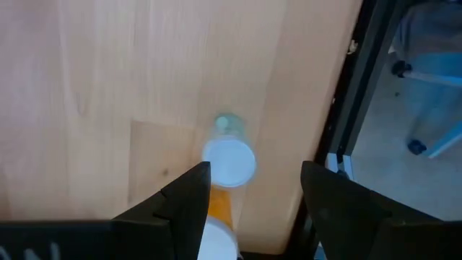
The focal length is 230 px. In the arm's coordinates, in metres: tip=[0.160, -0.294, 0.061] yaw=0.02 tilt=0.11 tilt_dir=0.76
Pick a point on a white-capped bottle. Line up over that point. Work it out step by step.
White-capped bottle: at (230, 160)
Spot straight below the gripper: (251, 163)
Error right in the picture ≈ -0.010 m
Error up in the picture ≈ 0.002 m
Picture right, in the arm's axes = (cos(yaw), sin(yaw)) = (cos(0.02), sin(0.02)) = (1.000, 0.020)
Picture up, in the arm's axes = (-sin(yaw), cos(yaw)) = (-0.020, 1.000)
Move = error right · picture right + error up · picture up = -0.010 · (1.000, 0.020) + 0.002 · (-0.020, 1.000) = (-0.010, 0.002) m
Target = tip + move = (0.160, -0.294) + (-0.010, 0.002) = (0.150, -0.292) m
Length of the move = √((-0.010)² + 0.002²) = 0.010 m
Already lined up (within 0.02 m)? 0.010 < 0.02, so yes
